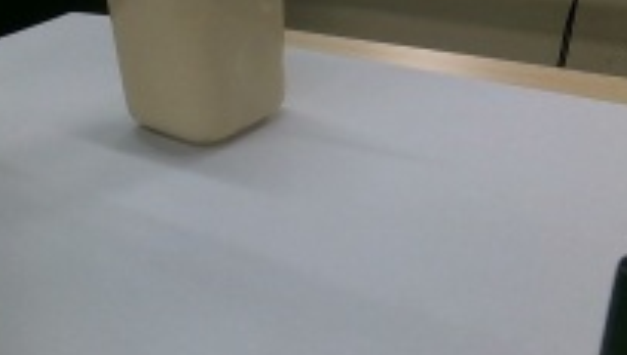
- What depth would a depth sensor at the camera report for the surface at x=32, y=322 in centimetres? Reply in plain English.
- The camera depth at the surface at x=32, y=322 is 25.3 centimeters.
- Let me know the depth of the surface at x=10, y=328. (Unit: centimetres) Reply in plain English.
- Looking through the camera, the surface at x=10, y=328 is about 25.0 centimeters away.
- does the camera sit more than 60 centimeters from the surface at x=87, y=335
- no
